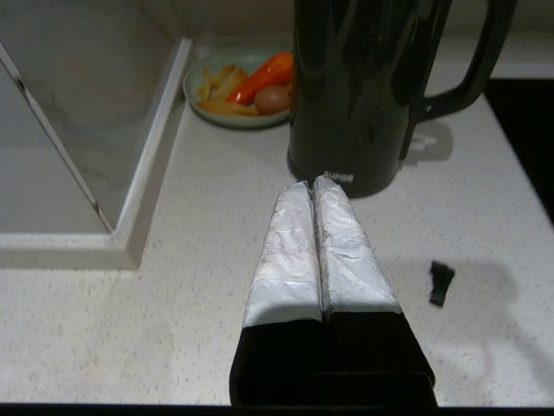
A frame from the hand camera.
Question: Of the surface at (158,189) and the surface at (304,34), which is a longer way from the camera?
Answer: the surface at (158,189)

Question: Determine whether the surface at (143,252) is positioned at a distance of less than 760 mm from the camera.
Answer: yes

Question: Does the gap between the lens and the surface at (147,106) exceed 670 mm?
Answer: no

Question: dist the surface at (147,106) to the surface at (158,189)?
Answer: ~103 mm

